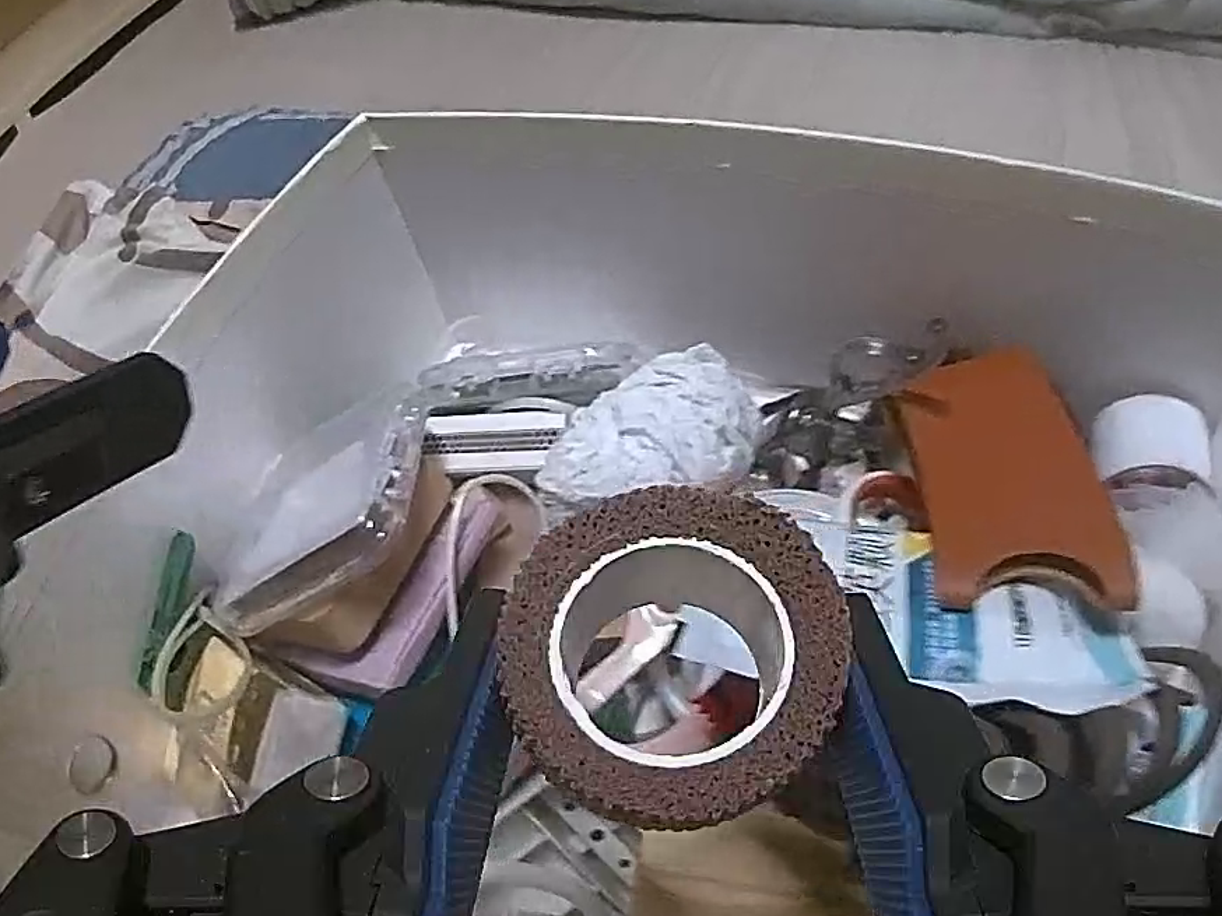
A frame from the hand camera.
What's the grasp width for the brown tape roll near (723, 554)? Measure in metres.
0.042 metres
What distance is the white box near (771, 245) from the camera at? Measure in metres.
0.264 metres
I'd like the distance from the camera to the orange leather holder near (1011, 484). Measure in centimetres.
19.8 centimetres
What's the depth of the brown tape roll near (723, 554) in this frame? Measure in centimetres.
10.8 centimetres
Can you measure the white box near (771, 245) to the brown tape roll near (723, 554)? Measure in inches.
6.8 inches
